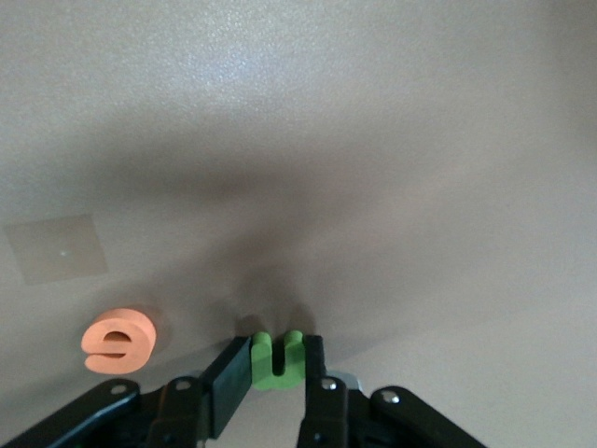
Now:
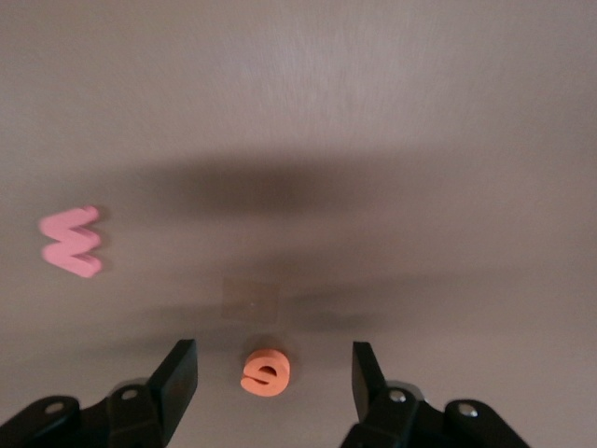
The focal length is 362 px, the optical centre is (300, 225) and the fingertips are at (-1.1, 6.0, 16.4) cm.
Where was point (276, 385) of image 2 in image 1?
[136, 356]
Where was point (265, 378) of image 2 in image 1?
[118, 349]
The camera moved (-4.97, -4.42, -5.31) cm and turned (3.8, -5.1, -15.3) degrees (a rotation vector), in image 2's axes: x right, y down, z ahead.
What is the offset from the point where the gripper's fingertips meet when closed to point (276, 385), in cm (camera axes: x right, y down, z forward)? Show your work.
In image 1: (136, 356)
Lens distortion: small
Without the rotation = (136, 356) rotated by (-3.8, 5.1, 15.3) degrees = (139, 334)
Parallax in x = 139 - 276 = -137 px
Pixels from centre = 139 - 300 = -161 px
Depth = (focal length · move right - pixels from centre · move ahead) / parallax = (362 · (-4.97) - (-161) · (-5.31)) / (-137) = (-1799.14 - 854.91) / (-137) = -2654.05 / (-137) = 19.4 cm
Right of the camera = (x - centre x) · depth / focal length = (276 - 300) · 19.4 / 362 = -1.3 cm
Down from the camera = (y - centre y) · depth / focal length = (385 - 225) · 19.4 / 362 = 8.6 cm
From the fingertips = (right, down, depth) - fingertips = (-1.3, 8.6, 19.4) - (-1.1, 6.0, 16.4) = (-0.2, 2.6, 3.0) cm
Between the fingers? no
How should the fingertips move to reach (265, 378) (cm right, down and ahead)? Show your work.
In image 1: (118, 349)
Lens distortion: small
Without the rotation = (118, 349) rotated by (-3.8, 5.1, 15.3) degrees = (125, 323)
Parallax in x = 125 - 265 = -140 px
Pixels from centre = 125 - 300 = -175 px
Depth = (focal length · move right - pixels from centre · move ahead) / parallax = (362 · (-4.97) - (-175) · (-5.31)) / (-140) = (-1799.14 - 929.25) / (-140) = -2728.39 / (-140) = 19.5 cm
Right of the camera = (x - centre x) · depth / focal length = (265 - 300) · 19.5 / 362 = -1.9 cm
Down from the camera = (y - centre y) · depth / focal length = (378 - 225) · 19.5 / 362 = 8.2 cm
From the fingertips = (right, down, depth) - fingertips = (-1.9, 8.2, 19.5) - (-1.1, 6.0, 16.4) = (-0.8, 2.2, 3.1) cm
Between the fingers? no
